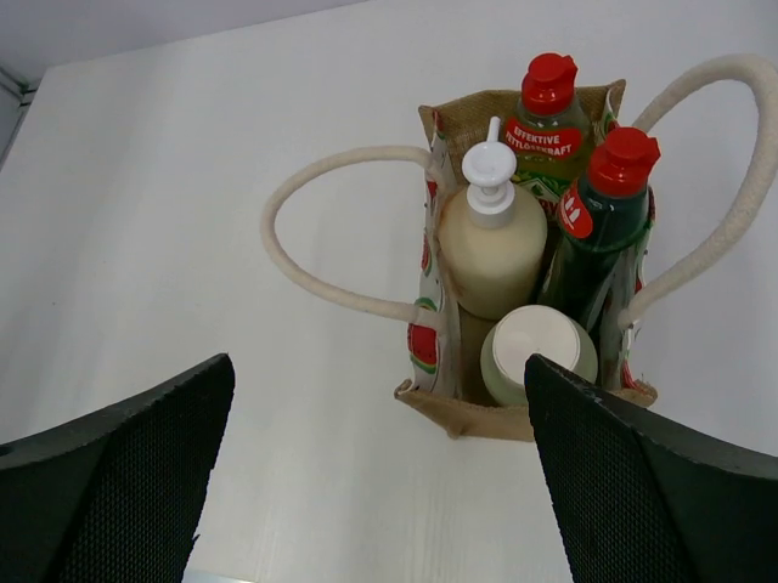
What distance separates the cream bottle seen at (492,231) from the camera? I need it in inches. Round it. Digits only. 13
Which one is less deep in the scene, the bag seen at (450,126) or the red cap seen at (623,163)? red cap
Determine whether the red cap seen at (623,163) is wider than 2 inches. No
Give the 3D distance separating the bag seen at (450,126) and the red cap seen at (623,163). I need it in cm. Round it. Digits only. 15
